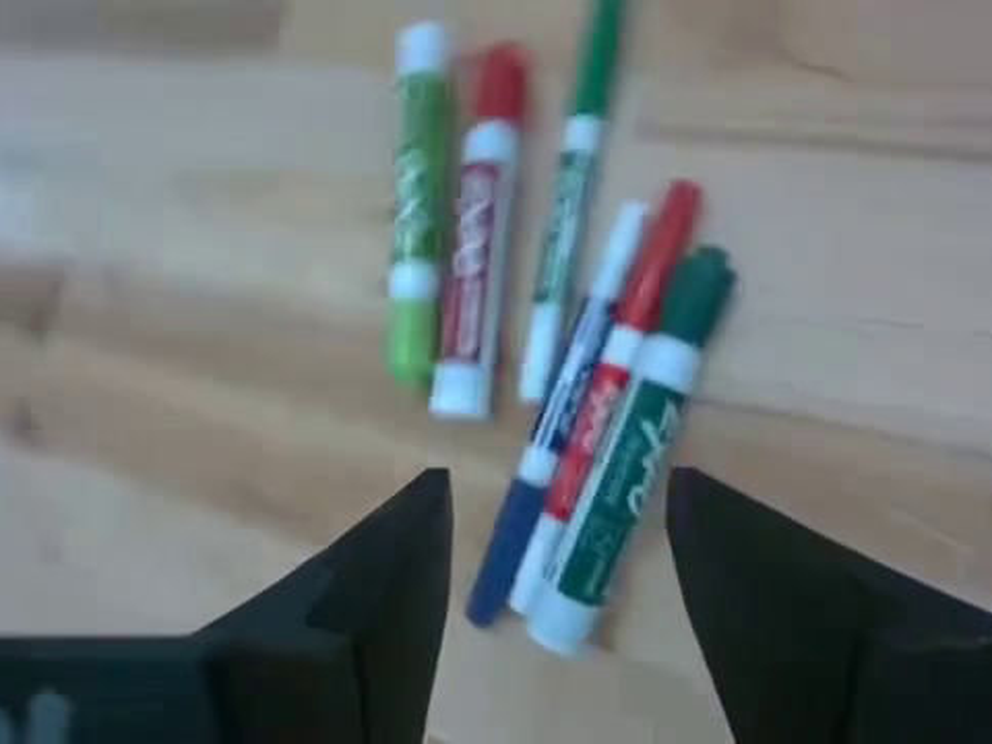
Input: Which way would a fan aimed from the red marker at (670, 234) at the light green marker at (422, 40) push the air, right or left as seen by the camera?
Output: Left.
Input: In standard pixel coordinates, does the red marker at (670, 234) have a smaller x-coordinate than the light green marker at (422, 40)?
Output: No.
